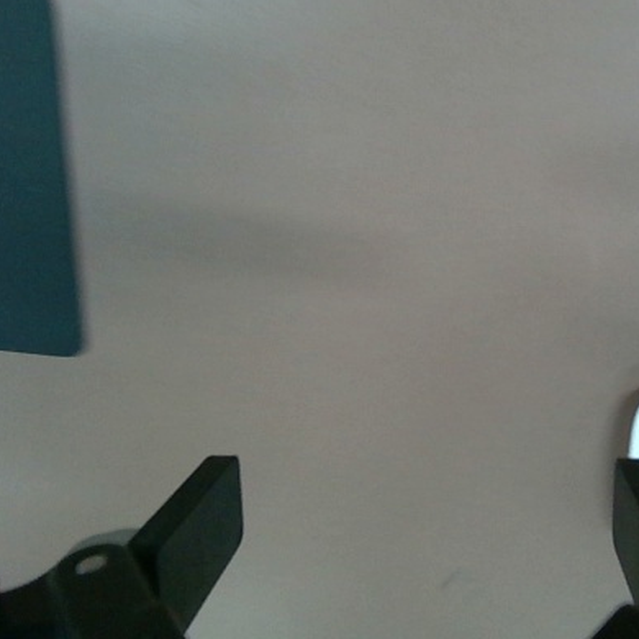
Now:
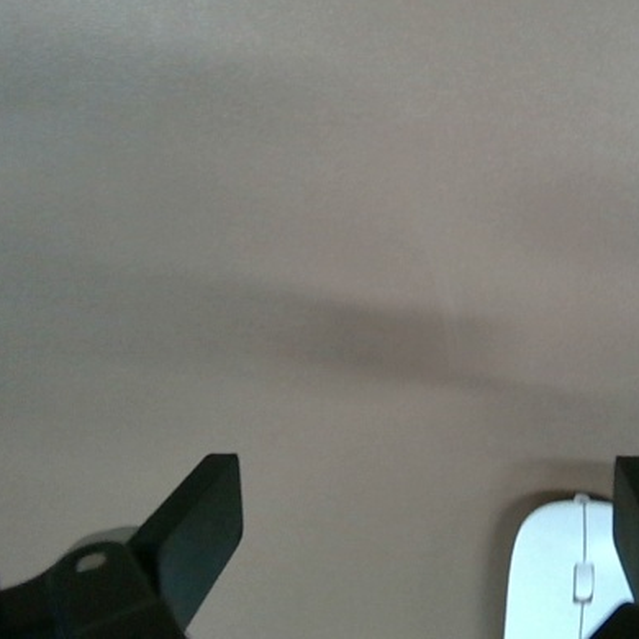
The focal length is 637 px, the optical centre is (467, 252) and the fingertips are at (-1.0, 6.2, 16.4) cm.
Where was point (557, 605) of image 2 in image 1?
out of view
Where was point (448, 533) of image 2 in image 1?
[587, 414]
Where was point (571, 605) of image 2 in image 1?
out of view
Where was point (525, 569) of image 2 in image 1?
out of view
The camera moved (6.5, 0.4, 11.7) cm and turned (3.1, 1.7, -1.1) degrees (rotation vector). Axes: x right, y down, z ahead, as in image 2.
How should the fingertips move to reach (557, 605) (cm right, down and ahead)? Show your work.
Same point in image 1: out of view, so can't triangulate
Depth by eye ≈ 23.7 cm
Right of the camera ≈ 3.4 cm
Down from the camera ≈ 13.3 cm
Offset = (right, down, depth) − fingertips = (3.4, 13.3, 23.7) − (-1.0, 6.2, 16.4) = (4.4, 7.1, 7.3) cm
Would the fingertips close on that exact spot? no
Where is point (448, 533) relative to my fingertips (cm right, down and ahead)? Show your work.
Same point in image 1: (587, 414)
Lens distortion: small
Without the rotation = (587, 414) rotated by (-3.1, -1.7, 1.1) degrees = (566, 452)
Parallax in x = 566 − 448 = 118 px
Pixels from centre = 566 − 467 = 99 px
Depth = (focal length × move right − pixels from centre × move ahead) / parallax = (637 × 6.5 − 99 × 11.7) / 118 = (4140.5 − 1158.3) / 118 = 2982.2 / 118 = 25.3 cm
Right of the camera = (x − centre x) × depth / focal length = (448 − 467) × 25.3 / 637 = -0.8 cm
Down from the camera = (y − centre y) × depth / focal length = (533 − 252) × 25.3 / 637 = 11.2 cm
Offset = (right, down, depth) − fingertips = (-0.8, 11.2, 25.3) − (-1.0, 6.2, 16.4) = (0.2, 5.0, 8.9) cm
Would the fingertips close on that exact spot? no
